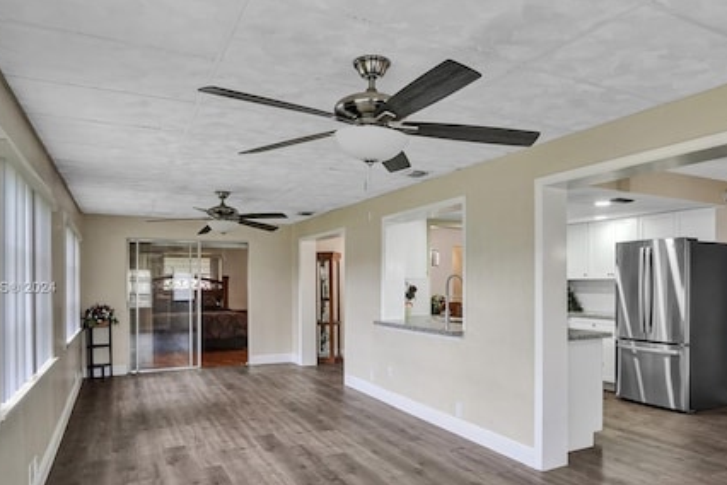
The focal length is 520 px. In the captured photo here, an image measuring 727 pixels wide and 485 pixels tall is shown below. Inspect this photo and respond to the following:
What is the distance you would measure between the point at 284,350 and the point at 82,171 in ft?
17.1

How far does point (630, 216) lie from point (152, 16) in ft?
20.4

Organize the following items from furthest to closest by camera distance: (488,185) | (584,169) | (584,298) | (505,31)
(584,298)
(488,185)
(584,169)
(505,31)

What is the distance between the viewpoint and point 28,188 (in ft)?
12.0

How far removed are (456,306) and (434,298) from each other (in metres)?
1.24

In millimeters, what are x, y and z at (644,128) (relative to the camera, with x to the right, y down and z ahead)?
(1746, -695, 3246)

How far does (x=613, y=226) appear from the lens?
6.95m

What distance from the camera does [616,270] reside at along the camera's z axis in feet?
20.8

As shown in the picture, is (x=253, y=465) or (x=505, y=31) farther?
(x=253, y=465)

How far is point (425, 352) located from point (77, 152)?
364 cm

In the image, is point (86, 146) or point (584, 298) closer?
point (86, 146)

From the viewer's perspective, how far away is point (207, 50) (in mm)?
2533

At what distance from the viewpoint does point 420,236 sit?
731cm

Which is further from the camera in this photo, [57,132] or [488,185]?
[488,185]

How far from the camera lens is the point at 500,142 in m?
2.66

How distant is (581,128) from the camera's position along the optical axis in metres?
3.62

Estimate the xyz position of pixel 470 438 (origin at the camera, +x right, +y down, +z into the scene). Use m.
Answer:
(0.97, 1.78, 4.56)

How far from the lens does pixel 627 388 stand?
608 centimetres

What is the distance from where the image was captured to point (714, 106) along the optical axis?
2868 millimetres

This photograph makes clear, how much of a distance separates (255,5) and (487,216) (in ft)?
9.75

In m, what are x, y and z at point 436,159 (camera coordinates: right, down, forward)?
(0.63, -0.70, 4.56)

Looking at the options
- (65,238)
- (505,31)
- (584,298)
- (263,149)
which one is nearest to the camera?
(505,31)

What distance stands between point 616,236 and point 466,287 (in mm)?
3264
